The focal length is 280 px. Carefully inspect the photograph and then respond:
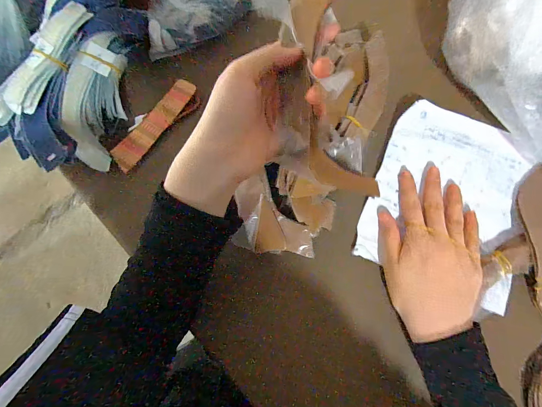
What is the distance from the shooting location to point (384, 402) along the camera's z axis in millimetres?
302

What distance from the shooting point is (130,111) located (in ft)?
1.15

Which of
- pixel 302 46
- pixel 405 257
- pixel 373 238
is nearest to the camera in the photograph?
pixel 302 46

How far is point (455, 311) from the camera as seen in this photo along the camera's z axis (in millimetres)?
251

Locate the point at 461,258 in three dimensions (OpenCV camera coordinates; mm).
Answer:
(188, 55, 272)

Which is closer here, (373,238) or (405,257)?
(405,257)

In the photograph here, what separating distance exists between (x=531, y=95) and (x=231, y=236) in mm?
307

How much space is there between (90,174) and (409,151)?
14.59 inches

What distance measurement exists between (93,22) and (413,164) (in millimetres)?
397

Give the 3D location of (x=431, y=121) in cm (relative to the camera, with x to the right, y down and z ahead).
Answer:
(18.7, -9.5, 32.1)

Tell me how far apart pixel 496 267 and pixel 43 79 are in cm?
50.5

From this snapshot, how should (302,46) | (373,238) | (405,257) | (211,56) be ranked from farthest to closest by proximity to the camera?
(211,56) → (373,238) → (405,257) → (302,46)

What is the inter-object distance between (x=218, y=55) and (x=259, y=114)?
18.3 centimetres

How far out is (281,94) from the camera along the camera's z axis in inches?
9.17

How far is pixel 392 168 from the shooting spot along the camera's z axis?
320 millimetres

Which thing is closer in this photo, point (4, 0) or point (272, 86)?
point (272, 86)

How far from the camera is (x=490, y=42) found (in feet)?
0.81

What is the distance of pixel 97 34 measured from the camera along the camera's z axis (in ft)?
1.04

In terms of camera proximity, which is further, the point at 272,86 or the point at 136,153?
the point at 136,153

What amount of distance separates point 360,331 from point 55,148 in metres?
0.39

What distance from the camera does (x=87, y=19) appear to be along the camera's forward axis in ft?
1.00

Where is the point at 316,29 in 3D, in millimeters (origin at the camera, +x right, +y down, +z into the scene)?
(34, -132, 210)

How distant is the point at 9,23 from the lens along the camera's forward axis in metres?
0.30
